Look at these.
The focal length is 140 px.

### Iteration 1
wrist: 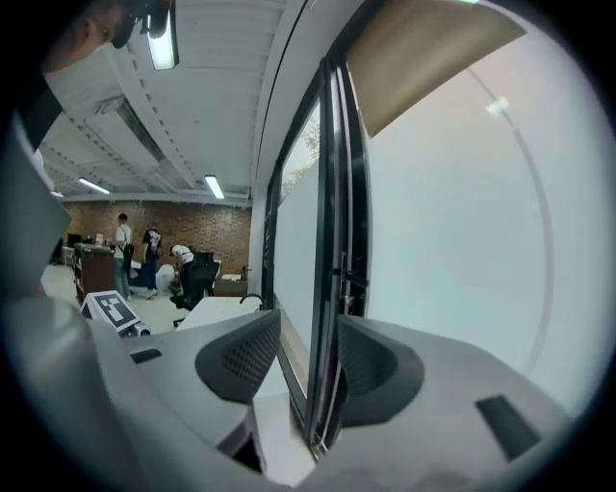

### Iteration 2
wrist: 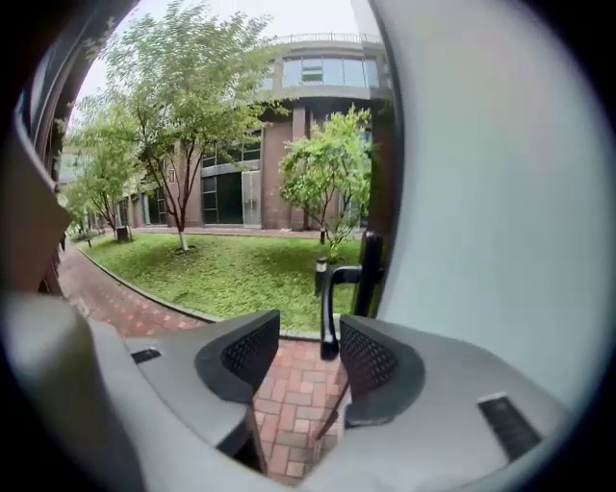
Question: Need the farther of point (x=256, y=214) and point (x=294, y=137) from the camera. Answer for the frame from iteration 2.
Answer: Point (x=256, y=214)

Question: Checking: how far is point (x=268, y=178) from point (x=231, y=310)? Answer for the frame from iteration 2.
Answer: About 541.9 cm

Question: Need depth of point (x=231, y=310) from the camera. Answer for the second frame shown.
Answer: About 148.1 cm

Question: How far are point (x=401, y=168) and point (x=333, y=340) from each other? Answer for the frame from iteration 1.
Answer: About 57.6 cm

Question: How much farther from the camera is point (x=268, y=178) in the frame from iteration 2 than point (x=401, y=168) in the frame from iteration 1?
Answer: 522.8 cm

